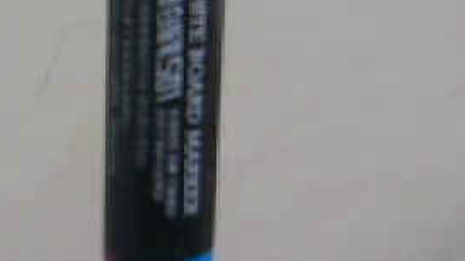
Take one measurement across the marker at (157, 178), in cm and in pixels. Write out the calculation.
Physical size ≈ 1.3 cm
Edges: (105, 178), (214, 179)
Apparent size = √((214 - 105)² + (179 - 178)²) = 109 px
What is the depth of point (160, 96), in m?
0.095
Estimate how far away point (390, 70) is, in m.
0.210
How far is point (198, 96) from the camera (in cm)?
9.6
